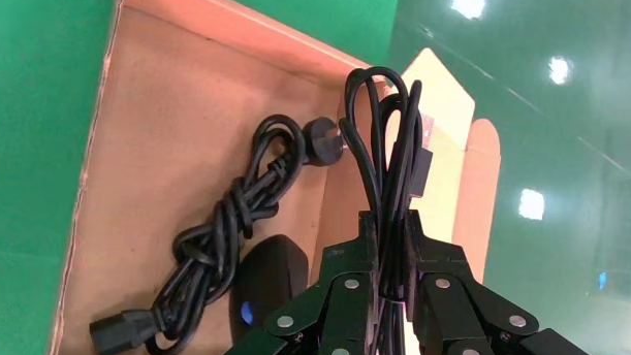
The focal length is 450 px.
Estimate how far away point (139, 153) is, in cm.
27.3
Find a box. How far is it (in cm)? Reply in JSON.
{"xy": [210, 68], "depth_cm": 29.7}
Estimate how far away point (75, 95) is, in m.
0.251
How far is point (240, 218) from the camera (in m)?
0.304
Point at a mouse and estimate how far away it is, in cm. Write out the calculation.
Pixel: (271, 281)
Opposite edges: (229, 311), (301, 249)
Size in pixels = √((301 − 229)² + (311 − 249)²) = 95 px
Real size ≈ 6.5 cm
Distance = focal length × real size / size in pixels = 450 × 6.5 / 95 = 30.8 cm
